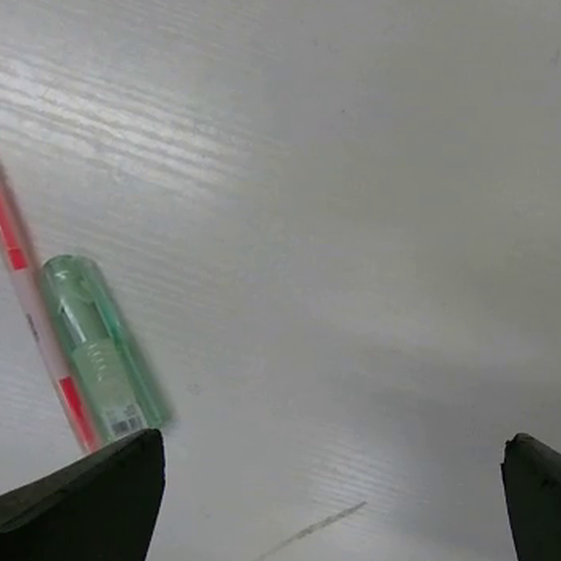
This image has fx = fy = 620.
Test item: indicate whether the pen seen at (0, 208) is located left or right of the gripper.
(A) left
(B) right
A
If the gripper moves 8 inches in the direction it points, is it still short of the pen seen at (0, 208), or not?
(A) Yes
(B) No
B
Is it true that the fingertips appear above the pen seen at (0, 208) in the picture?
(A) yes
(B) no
B
